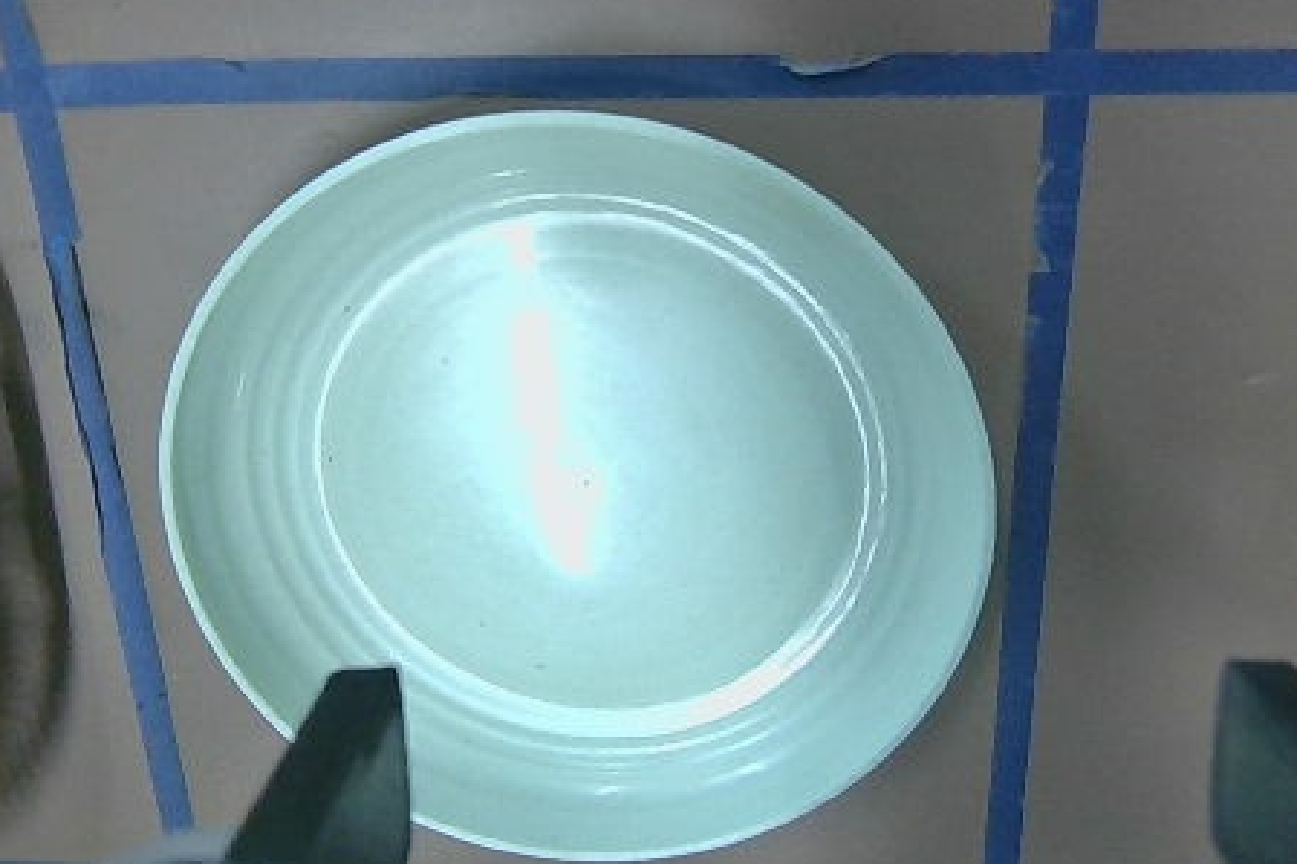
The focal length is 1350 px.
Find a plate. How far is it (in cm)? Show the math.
Location: (561, 417)
Edges: (232, 257), (929, 707)
Size in pixels = sqrt((929 - 232)**2 + (707 - 257)**2) = 830 px
Physical size ~ 19.5 cm
Distance from the camera = focal length * physical size / size in pixels = 1350 * 19.5 / 830 = 31.7 cm
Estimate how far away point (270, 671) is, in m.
0.343
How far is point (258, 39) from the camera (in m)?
0.304
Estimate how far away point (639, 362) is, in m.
0.323
